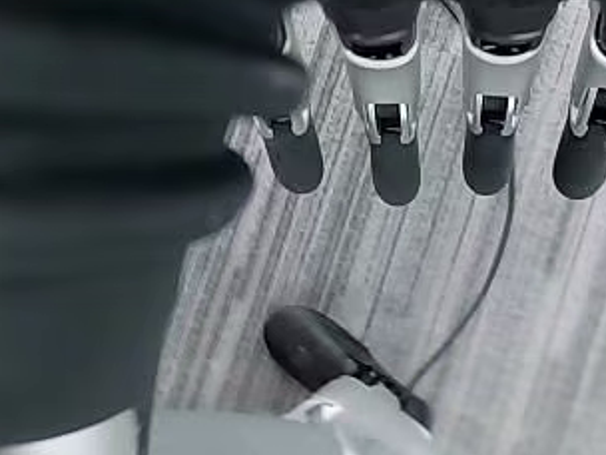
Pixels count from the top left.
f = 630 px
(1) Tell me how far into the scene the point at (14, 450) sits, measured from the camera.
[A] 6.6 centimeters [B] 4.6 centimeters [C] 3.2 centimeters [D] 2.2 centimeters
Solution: [A] 6.6 centimeters
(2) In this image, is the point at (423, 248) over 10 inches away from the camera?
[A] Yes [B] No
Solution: [A] Yes
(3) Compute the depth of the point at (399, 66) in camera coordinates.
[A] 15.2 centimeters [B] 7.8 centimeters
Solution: [A] 15.2 centimeters
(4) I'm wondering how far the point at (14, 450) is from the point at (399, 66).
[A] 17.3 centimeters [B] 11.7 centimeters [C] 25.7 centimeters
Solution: [B] 11.7 centimeters
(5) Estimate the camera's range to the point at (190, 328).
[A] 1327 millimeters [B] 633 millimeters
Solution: [B] 633 millimeters
